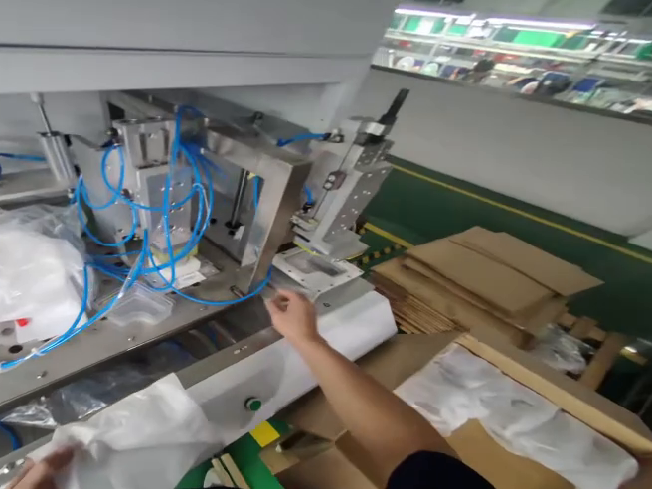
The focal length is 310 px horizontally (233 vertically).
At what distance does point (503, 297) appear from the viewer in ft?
6.833

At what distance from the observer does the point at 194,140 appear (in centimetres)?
51.9

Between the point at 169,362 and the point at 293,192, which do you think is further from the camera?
the point at 169,362

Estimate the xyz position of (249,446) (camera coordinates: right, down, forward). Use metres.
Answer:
(-0.305, 1.213, 1.231)

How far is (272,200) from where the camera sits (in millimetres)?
453

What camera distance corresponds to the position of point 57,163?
1.684 feet

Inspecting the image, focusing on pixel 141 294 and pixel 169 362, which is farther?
pixel 169 362

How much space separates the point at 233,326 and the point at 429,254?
1.548 metres

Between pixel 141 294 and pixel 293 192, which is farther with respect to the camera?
pixel 141 294

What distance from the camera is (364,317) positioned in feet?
2.463

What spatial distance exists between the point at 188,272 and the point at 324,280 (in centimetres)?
29.0

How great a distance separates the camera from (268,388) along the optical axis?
52.9cm

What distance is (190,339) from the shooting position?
87.2 centimetres

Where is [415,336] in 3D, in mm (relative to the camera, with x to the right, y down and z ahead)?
(221, 313, 877)

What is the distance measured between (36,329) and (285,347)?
1.524 feet

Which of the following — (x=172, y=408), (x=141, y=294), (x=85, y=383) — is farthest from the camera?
(x=85, y=383)

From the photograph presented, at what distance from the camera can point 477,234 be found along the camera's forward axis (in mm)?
2636

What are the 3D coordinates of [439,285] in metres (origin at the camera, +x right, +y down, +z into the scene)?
(0.609, 0.322, 2.057)

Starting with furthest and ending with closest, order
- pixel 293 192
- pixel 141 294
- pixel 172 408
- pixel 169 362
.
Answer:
pixel 169 362 > pixel 141 294 > pixel 293 192 > pixel 172 408

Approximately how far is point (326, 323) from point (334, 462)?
0.334 meters

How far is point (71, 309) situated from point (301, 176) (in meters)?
0.465

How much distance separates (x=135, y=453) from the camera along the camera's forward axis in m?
0.270

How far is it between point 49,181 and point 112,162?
257 millimetres
